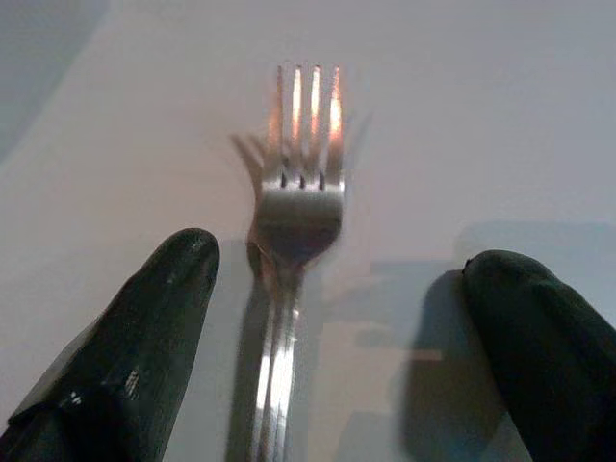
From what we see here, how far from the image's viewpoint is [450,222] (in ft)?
0.373

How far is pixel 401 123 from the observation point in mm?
131

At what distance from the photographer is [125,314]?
0.066 m

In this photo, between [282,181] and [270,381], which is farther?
[282,181]

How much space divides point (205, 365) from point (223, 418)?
0.043 ft

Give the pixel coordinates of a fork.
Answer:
(288,279)

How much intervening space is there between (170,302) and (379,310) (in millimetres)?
53

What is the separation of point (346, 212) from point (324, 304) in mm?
29

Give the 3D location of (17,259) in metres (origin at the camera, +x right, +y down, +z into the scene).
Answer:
(-0.084, 0.008, 0.109)

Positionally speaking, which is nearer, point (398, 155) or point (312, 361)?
point (312, 361)

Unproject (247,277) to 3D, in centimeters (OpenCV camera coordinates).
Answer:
(-1.8, 1.3, 10.6)

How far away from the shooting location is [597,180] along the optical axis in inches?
4.69

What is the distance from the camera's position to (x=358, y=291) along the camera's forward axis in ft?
0.339

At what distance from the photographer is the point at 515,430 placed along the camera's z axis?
8.5 centimetres

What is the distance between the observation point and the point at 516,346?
7.7cm

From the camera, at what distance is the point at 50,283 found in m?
0.105

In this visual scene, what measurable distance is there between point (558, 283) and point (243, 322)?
72mm
